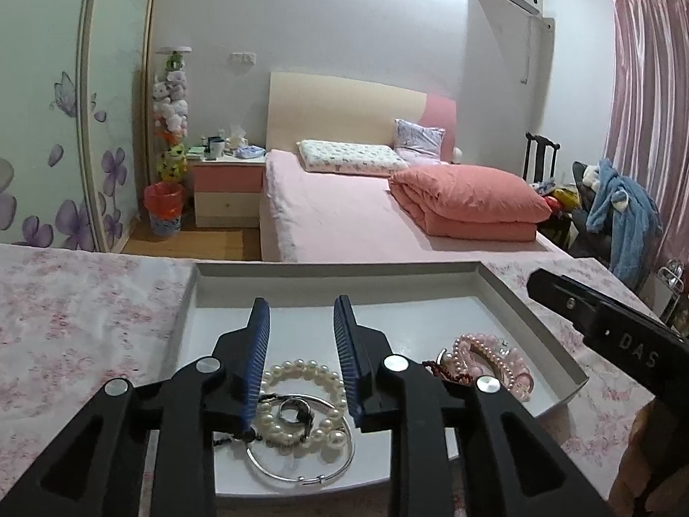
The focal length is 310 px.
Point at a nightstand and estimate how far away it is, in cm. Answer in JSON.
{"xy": [228, 184], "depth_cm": 188.4}
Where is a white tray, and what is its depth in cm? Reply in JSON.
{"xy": [423, 306], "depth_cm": 30.1}
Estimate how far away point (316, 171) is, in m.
1.773
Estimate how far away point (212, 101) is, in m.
1.967
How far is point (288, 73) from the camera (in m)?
1.924
